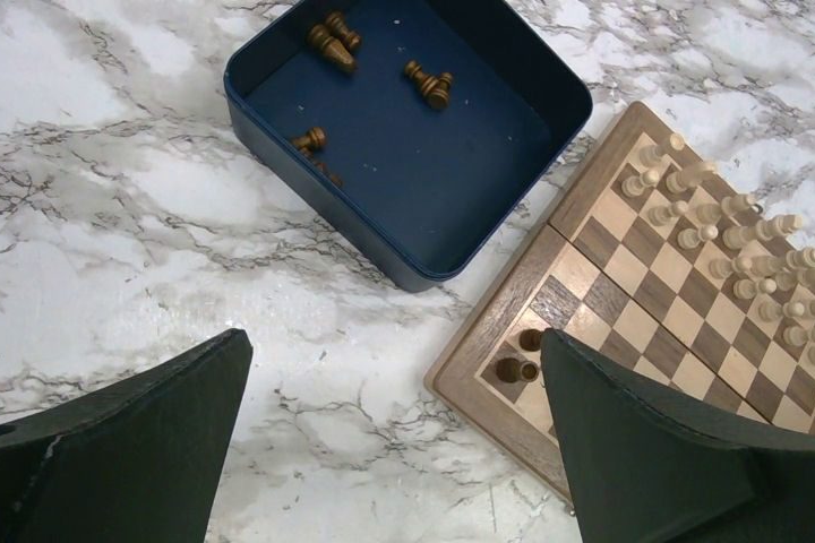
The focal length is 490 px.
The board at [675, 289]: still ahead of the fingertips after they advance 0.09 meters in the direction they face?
Yes.

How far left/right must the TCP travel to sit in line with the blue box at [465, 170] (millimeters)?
45 to the right

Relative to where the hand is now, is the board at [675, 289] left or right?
right

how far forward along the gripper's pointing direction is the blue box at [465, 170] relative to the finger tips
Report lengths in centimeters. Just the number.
21.7

